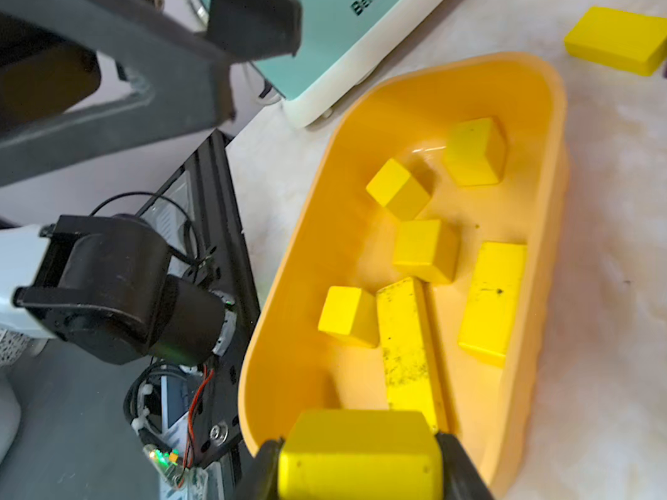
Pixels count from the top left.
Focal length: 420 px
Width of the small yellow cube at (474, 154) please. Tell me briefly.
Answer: It's about 0.041 m across.
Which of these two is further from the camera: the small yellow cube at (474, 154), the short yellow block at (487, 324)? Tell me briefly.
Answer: It's the small yellow cube.
